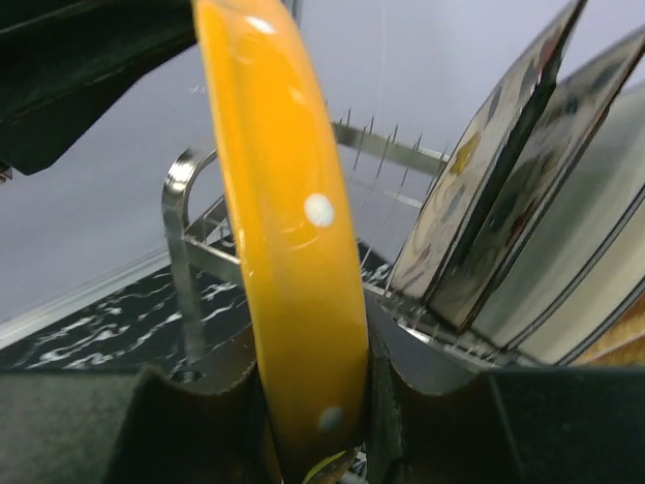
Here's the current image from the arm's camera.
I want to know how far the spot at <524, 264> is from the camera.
22.7 centimeters
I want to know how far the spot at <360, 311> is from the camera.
9.1 centimeters
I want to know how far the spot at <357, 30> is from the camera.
65.3 centimeters
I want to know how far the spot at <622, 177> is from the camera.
21.3 centimeters
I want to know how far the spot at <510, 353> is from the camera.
22.6 centimeters
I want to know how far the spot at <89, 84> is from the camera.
11.4 centimeters
